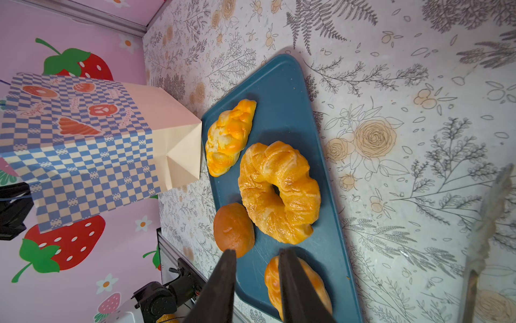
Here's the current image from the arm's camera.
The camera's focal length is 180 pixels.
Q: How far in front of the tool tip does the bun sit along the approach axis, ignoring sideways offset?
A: 6.8 inches.
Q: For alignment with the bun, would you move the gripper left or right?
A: Left.
